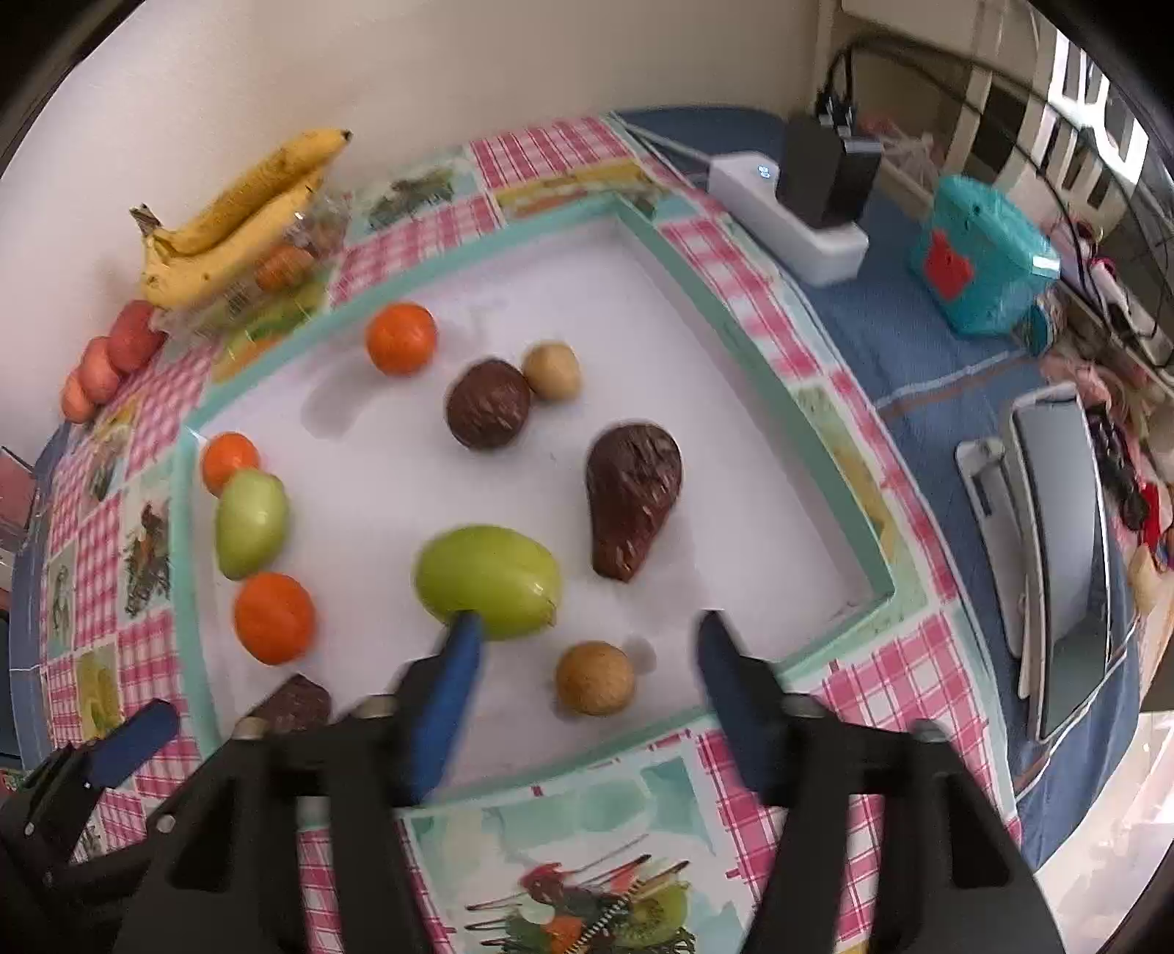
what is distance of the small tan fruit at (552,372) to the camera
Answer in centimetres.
about 17 centimetres
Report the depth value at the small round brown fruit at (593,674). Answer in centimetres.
about 14 centimetres
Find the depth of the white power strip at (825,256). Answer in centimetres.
about 20 centimetres
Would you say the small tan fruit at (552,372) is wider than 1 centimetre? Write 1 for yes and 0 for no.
1
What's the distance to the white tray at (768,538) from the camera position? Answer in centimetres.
about 16 centimetres
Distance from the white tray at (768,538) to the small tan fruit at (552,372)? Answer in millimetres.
about 107 millimetres
